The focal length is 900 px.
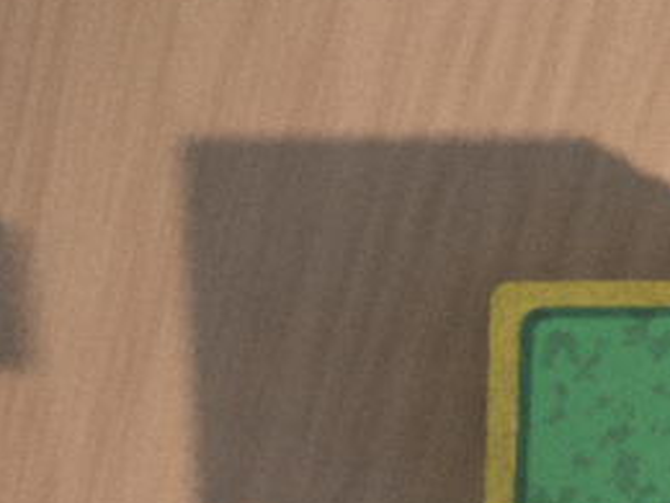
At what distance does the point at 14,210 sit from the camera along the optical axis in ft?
0.53

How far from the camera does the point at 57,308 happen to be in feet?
0.53

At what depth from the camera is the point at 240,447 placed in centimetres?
16.6

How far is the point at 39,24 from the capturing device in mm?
156

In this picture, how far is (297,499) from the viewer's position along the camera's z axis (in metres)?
0.17

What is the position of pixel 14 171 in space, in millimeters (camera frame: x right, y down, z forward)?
(-56, -14, 159)

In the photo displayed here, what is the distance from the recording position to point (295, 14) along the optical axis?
157 millimetres

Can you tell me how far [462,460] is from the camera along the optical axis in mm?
167

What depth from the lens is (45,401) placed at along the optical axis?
0.16 meters

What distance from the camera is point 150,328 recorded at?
0.534 ft
